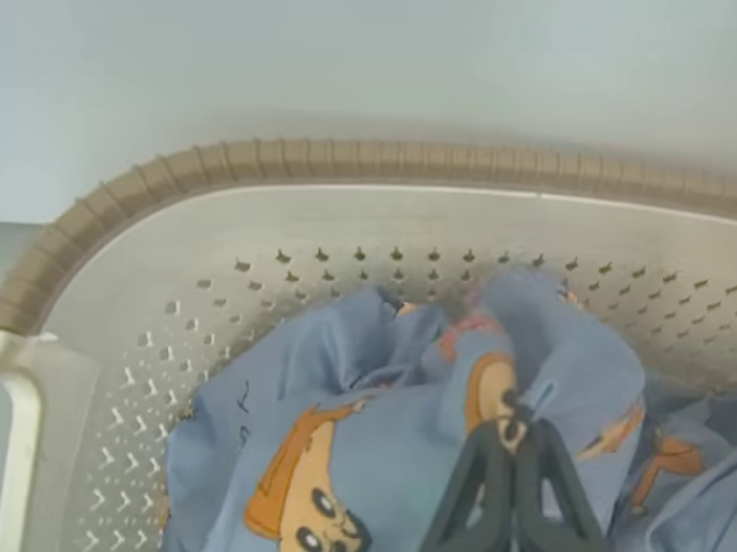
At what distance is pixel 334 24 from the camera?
156 mm

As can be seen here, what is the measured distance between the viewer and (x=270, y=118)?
0.199 m

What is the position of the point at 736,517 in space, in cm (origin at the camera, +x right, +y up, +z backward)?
(11.1, -7.4, -18.0)

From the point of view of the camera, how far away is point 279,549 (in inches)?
7.74

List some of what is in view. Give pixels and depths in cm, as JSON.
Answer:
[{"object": "cream basket", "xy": [480, 163], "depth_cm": 19.0}]

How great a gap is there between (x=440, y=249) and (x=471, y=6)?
0.095m

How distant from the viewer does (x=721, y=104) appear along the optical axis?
0.526 ft

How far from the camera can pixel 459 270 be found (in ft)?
0.771

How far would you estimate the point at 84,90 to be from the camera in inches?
7.79

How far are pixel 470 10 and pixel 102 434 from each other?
159mm

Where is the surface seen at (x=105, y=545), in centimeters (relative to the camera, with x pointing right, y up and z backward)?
(-7.7, -8.1, -21.6)

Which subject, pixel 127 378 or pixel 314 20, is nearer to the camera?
pixel 314 20

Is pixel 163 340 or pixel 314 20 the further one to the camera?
pixel 163 340

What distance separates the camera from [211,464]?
236 mm

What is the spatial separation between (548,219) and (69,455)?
0.152 meters

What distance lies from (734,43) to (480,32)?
0.057 meters

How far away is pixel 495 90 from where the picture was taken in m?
0.171
